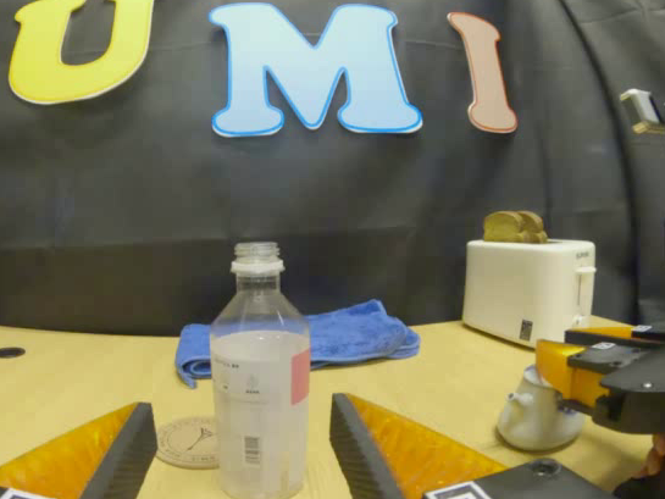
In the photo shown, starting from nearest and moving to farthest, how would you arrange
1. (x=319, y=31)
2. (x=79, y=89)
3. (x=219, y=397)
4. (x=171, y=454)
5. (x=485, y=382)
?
(x=219, y=397) < (x=171, y=454) < (x=485, y=382) < (x=79, y=89) < (x=319, y=31)

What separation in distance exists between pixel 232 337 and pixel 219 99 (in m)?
0.536

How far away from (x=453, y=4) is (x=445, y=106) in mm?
327

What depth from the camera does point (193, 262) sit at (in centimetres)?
60.5

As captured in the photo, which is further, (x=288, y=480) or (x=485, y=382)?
(x=485, y=382)

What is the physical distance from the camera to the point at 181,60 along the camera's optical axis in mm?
579

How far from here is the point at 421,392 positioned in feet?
1.371

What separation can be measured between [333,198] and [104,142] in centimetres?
41.0

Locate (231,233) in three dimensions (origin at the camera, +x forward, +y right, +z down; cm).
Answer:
(61.5, -16.3, -2.9)

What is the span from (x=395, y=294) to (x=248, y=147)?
1.263 feet

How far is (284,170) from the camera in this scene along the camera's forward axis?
2.056ft

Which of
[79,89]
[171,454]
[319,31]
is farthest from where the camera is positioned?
[319,31]

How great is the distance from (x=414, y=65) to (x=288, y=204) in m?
0.405

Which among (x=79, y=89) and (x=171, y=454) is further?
(x=79, y=89)

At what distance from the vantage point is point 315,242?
25.39 inches

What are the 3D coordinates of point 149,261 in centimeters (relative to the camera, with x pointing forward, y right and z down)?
(58.8, -29.8, 2.5)

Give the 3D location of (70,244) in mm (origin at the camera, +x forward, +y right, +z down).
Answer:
(552, -440, -6)

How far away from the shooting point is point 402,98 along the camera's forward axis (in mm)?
671

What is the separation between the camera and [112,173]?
0.562m

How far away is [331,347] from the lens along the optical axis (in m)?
0.516

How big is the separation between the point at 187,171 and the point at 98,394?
1.361 ft

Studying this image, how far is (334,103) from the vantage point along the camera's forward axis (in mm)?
642

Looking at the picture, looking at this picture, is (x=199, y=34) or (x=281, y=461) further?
(x=199, y=34)
